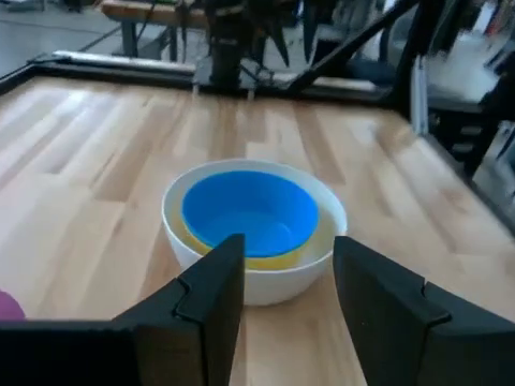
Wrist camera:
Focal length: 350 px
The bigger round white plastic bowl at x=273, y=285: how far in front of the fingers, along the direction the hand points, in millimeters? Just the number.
130
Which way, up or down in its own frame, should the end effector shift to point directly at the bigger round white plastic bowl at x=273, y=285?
down
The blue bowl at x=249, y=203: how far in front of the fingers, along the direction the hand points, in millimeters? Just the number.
254
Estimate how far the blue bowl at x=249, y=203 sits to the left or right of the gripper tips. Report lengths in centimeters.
left 2.3
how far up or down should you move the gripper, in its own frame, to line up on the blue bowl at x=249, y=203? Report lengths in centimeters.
down 7.9
